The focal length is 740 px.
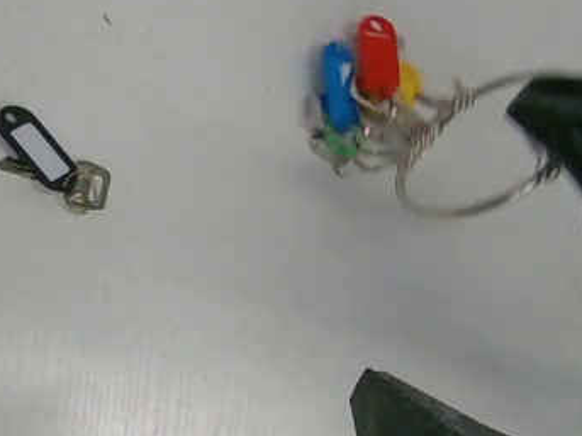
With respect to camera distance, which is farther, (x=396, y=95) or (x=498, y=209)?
(x=498, y=209)

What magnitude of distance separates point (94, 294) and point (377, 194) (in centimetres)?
16.6

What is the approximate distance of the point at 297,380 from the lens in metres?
0.369

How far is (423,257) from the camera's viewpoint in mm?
420

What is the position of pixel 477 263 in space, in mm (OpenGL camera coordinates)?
(101, -27, -435)

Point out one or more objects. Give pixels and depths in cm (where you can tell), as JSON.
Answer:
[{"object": "black-headed key", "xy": [41, 155], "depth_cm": 33.0}, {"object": "keyring", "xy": [458, 155]}]

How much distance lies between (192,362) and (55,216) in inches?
3.74

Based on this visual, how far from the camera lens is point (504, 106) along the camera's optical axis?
18.52 inches

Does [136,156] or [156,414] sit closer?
[156,414]

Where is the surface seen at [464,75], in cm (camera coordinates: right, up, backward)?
(9.6, 8.1, -46.3)

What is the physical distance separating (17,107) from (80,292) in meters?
0.091

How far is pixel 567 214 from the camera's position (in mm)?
473

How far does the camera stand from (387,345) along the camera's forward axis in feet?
1.303

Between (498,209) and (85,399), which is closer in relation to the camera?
(85,399)

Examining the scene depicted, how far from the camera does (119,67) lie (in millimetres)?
366

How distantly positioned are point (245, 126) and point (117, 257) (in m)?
0.098

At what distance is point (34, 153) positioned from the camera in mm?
329

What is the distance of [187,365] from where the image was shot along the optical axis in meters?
0.345
